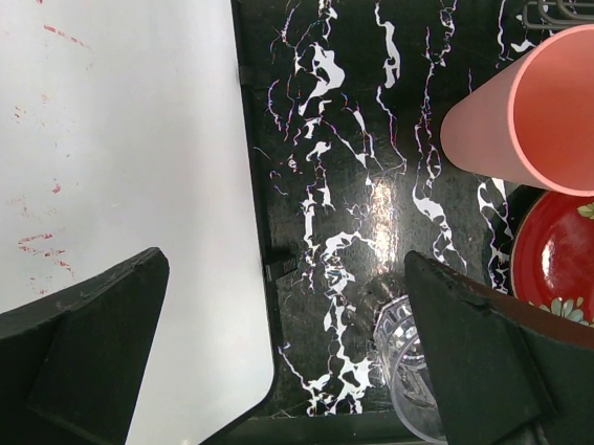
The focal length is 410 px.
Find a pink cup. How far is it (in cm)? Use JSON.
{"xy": [544, 127], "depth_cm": 29.4}
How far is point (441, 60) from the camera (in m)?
0.330
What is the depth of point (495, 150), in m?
0.234
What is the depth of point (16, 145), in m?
0.189
